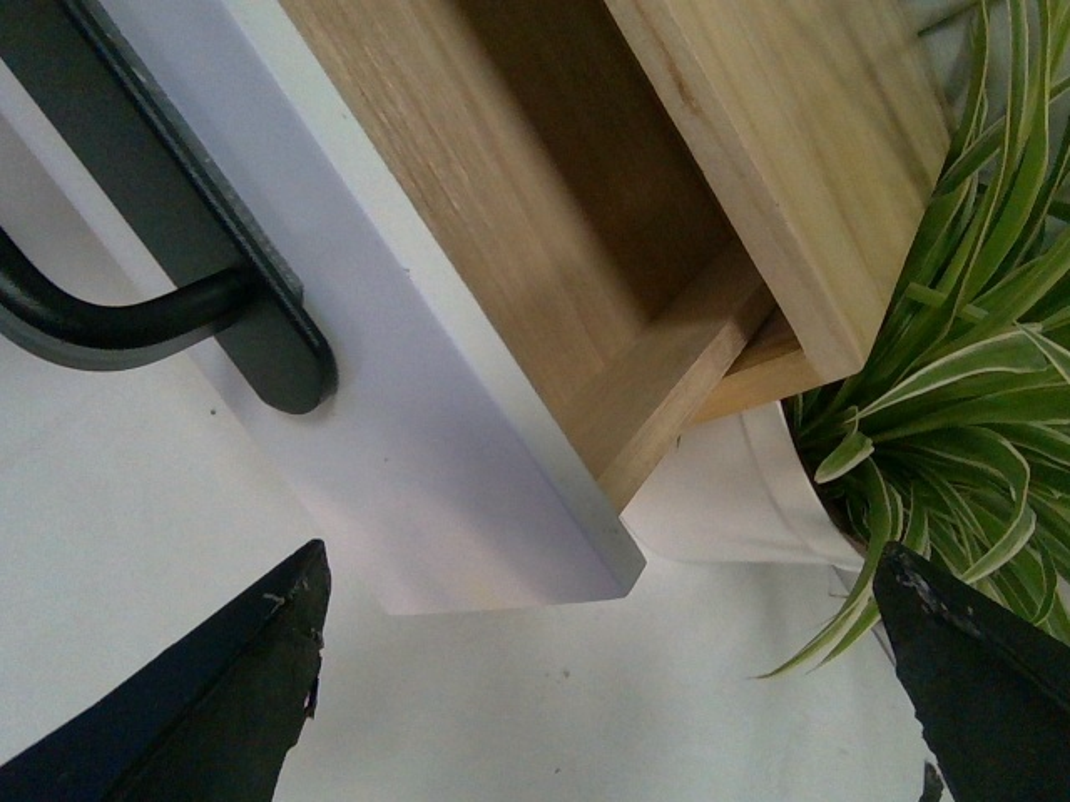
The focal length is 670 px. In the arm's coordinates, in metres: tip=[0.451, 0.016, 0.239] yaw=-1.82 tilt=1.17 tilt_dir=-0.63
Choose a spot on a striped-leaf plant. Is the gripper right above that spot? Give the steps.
Striped-leaf plant: pixel (953, 366)
Where the gripper would land: (580, 560)
Error right in the picture ~ 0.113 m
Error up in the picture ~ 0.068 m
Picture right, in the arm's axes = (cos(yaw), sin(yaw)) = (cos(-1.82), sin(-1.82)) = (-0.247, -0.969)
Picture up, in the arm's axes = (-sin(yaw), cos(yaw)) = (0.969, -0.247)
Move = error right * picture right + error up * picture up = 0.113 * (-0.247, -0.969) + 0.068 * (0.969, -0.247) = (0.038, -0.126) m
Goal = tip + move = (0.451, 0.016) + (0.038, -0.126) = (0.489, -0.110) m
Length of the move = sqrt(0.038**2 + (-0.126)**2) = 0.132 m
Lined up (within 0.02 m)? 0.132 >= 0.02, so no
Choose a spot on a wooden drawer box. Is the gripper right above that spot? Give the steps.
Wooden drawer box: pixel (550, 216)
Where the gripper would land: (580, 560)
Error right in the picture ~ 0.042 m, after correcting for the viewing angle (in raw pixels, the point is left of the landing spot)
Error up in the picture ~ 0.136 m
Picture right, in the arm's axes = (cos(yaw), sin(yaw)) = (cos(-1.82), sin(-1.82)) = (-0.247, -0.969)
Picture up, in the arm's axes = (-sin(yaw), cos(yaw)) = (0.969, -0.247)
Move = error right * picture right + error up * picture up = 0.042 * (-0.247, -0.969) + 0.136 * (0.969, -0.247) = (0.121, -0.074) m
Goal = tip + move = (0.451, 0.016) + (0.121, -0.074) = (0.572, -0.058) m
Length of the move = sqrt(0.121**2 + (-0.074)**2) = 0.142 m
Lined up (within 0.02 m)? 0.142 >= 0.02, so no
